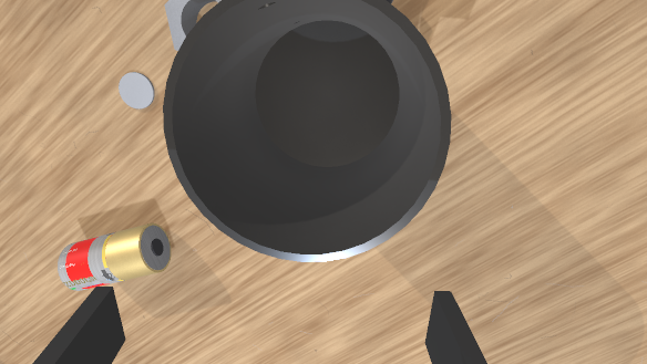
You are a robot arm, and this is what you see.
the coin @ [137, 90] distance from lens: 0.223 metres
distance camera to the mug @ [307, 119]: 0.218 metres
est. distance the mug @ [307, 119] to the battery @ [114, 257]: 0.148 metres
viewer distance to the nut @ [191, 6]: 0.194 metres
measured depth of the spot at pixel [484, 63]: 0.205 metres
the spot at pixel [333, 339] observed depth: 0.275 metres
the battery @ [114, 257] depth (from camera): 0.228 metres
